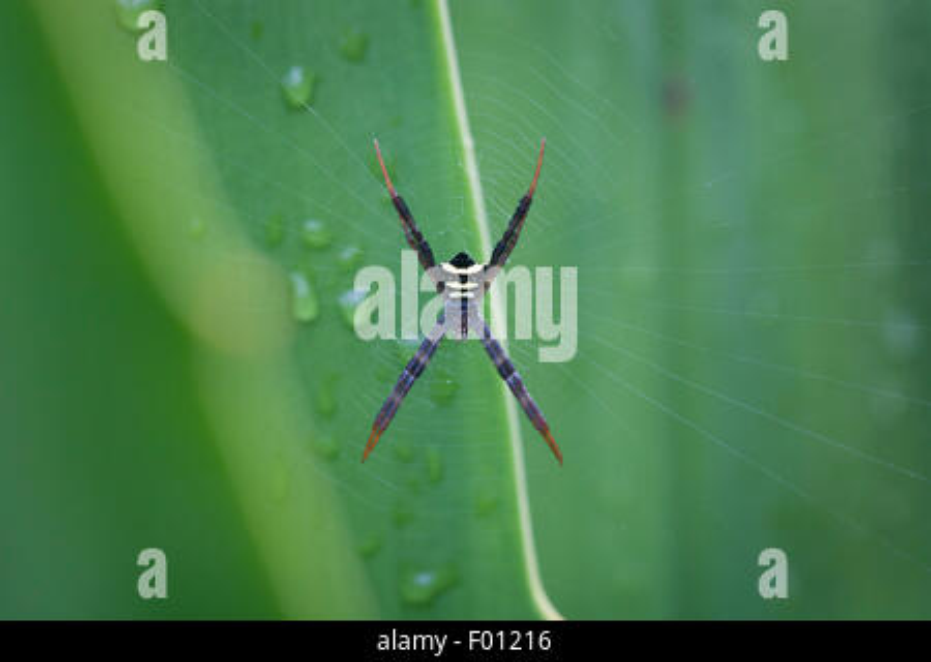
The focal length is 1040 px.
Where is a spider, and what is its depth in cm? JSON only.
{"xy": [462, 309], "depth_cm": 13.1}
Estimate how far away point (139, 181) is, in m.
0.098
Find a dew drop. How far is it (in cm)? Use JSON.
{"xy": [427, 584], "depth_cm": 10.3}
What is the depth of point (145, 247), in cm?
9.7
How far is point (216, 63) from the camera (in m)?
0.103
